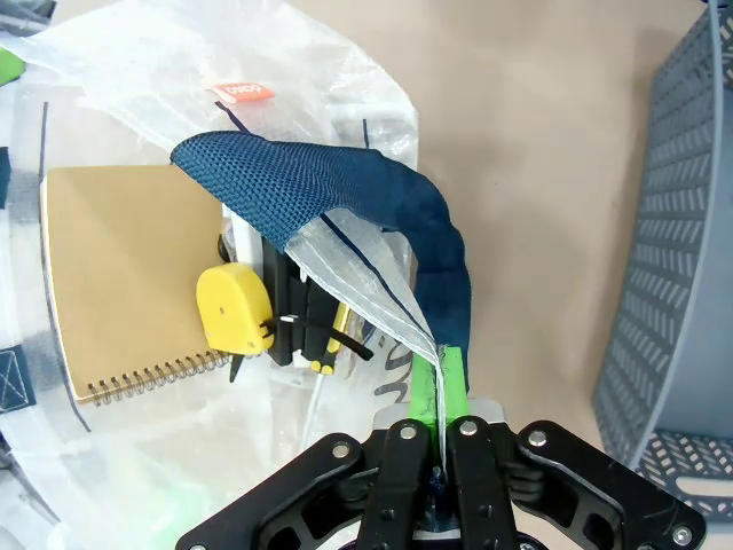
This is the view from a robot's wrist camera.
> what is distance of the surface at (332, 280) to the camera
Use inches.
The distance between the lens and the surface at (332, 280) is 4.8 inches.
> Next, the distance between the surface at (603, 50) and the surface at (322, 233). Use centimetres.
Measured in 3D, the distance from the surface at (603, 50) to the surface at (322, 233) is 21.0 centimetres.
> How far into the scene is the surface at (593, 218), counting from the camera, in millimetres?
The surface at (593, 218) is at a depth of 208 millimetres.
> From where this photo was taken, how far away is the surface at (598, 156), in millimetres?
The camera is separated from the surface at (598, 156) by 202 millimetres.
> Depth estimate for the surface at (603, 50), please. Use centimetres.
The surface at (603, 50) sits 19.0 centimetres from the camera.
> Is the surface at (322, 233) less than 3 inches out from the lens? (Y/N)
N
